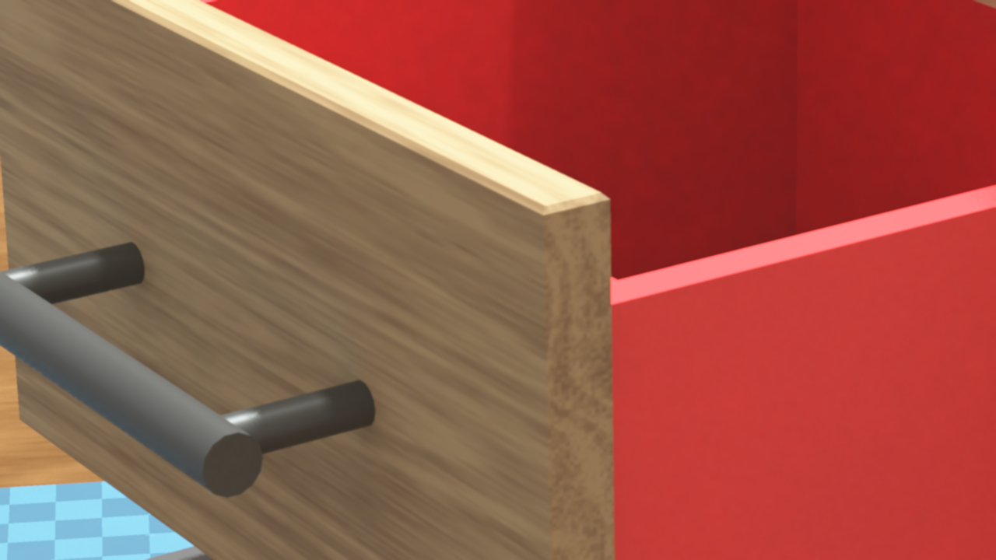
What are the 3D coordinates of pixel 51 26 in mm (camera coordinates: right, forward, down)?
(-83, 691, -47)

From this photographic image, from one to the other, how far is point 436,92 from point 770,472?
188mm

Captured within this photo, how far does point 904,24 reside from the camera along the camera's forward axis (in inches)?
30.60

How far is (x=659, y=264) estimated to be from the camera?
2.651ft

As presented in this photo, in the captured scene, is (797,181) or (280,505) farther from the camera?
(797,181)

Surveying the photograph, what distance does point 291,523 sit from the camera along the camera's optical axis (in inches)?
25.55

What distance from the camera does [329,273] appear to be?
617 mm

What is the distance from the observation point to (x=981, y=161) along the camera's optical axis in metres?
0.765

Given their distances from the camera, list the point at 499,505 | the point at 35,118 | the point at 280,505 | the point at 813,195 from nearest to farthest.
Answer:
1. the point at 499,505
2. the point at 280,505
3. the point at 35,118
4. the point at 813,195

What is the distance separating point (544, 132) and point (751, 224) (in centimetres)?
6.2

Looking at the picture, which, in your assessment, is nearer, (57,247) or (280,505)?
(280,505)

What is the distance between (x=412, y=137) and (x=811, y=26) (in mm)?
235

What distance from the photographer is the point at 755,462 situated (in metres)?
0.595

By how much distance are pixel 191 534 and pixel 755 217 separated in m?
0.185

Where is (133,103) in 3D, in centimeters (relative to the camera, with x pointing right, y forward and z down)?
(-6.5, 66.8, -3.2)

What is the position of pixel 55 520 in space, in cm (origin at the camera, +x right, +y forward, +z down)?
(-12.1, 102.3, 6.6)

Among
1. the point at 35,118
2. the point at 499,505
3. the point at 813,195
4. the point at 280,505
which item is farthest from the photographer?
the point at 813,195

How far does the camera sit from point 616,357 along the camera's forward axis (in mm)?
573

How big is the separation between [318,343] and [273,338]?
0.016m

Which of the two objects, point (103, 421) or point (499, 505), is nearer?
point (499, 505)

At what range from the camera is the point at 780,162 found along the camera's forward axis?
81.8cm

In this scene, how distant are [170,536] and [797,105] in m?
0.271

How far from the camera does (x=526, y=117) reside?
0.777m
